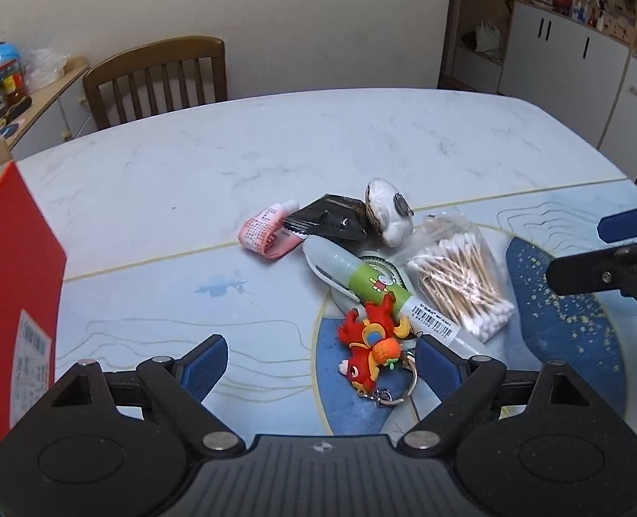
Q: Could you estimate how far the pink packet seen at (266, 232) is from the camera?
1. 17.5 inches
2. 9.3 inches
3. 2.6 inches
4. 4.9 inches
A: 2. 9.3 inches
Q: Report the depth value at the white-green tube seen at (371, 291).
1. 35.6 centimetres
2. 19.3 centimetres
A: 2. 19.3 centimetres
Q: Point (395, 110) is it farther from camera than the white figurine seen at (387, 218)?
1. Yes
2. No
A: 1. Yes
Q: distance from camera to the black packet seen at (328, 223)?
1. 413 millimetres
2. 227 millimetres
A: 2. 227 millimetres
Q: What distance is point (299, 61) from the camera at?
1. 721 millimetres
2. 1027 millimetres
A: 2. 1027 millimetres
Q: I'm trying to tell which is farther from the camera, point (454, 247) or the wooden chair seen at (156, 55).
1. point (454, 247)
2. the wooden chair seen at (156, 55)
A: 2. the wooden chair seen at (156, 55)
